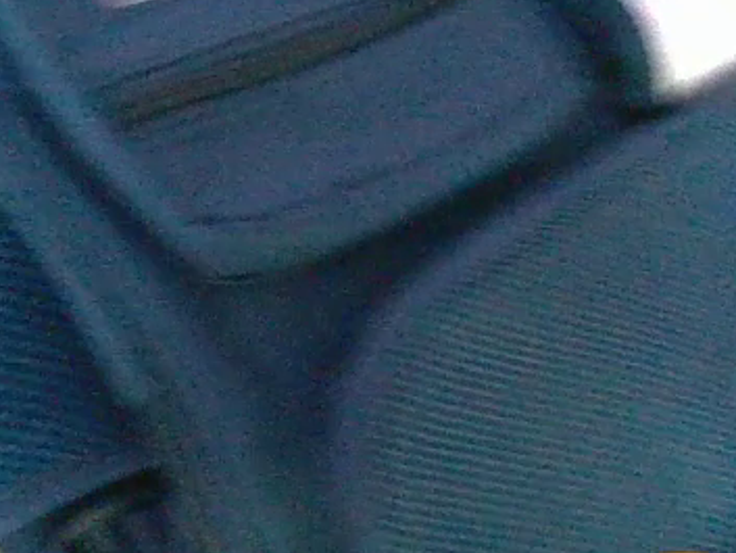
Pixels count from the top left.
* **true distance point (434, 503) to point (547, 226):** 6.7 cm
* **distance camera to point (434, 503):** 15.6 cm
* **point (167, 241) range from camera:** 16.6 cm
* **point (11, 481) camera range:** 17.5 cm
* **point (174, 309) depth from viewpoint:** 16.4 cm
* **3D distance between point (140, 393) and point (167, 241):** 3.1 cm
